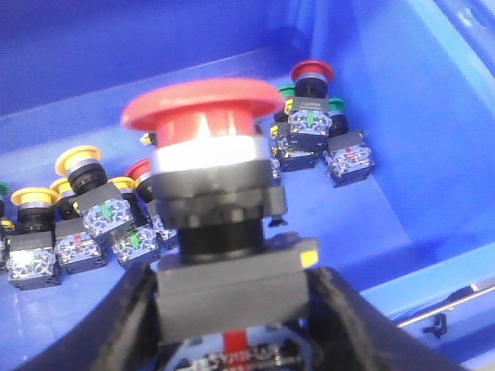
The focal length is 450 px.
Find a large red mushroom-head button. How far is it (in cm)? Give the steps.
Position in the image: (213, 107)
Endpoints: (122, 122), (282, 99)
Size in pixels = sqrt((282 - 122)^2 + (122 - 99)^2) = 162 px
Physical size ≈ 4.0 cm
Distance from the camera = focal length * physical size / size in pixels = 450 * 4.0 / 162 = 11.1 cm
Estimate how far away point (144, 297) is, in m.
0.104
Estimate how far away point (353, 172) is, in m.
0.404
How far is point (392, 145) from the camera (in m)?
0.382
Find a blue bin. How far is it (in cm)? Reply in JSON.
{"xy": [39, 71], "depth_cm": 41.7}
